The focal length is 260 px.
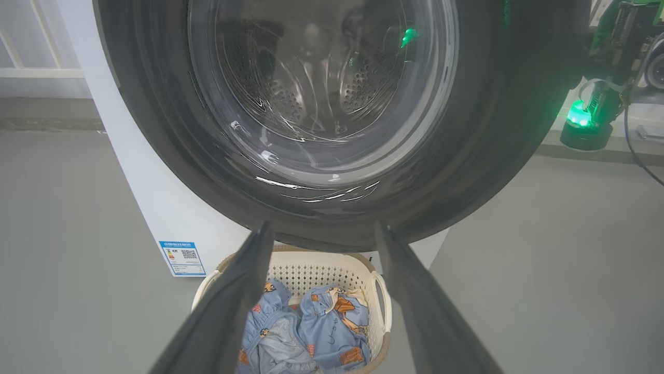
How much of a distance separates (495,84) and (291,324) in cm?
48.0

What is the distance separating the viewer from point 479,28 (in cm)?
28.4

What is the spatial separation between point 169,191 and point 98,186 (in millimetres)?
583

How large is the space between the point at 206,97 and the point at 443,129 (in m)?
0.321

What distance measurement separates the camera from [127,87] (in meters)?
0.298

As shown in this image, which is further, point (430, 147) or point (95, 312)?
point (95, 312)

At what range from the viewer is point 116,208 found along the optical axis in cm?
71.2

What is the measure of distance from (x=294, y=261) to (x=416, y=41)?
424mm

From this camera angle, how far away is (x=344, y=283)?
0.516 m

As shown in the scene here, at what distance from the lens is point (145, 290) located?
526mm

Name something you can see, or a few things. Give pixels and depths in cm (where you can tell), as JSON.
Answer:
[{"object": "white washing machine", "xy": [171, 218], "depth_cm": 44.6}, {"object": "blue sticker", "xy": [182, 258], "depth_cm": 50.6}, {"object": "green light", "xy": [581, 117]}, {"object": "clothes", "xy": [321, 328], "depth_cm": 44.2}]

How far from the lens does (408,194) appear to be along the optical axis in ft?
1.307

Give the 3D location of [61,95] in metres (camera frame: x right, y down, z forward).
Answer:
(-1.191, -0.377, 1.090)

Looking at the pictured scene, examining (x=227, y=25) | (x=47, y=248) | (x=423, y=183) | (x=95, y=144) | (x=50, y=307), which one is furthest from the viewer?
(x=95, y=144)

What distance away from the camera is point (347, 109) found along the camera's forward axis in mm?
409

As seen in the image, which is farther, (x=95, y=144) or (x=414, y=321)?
(x=95, y=144)

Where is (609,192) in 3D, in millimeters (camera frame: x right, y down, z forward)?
(1179, 50, 1033)

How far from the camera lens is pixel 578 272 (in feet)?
2.182
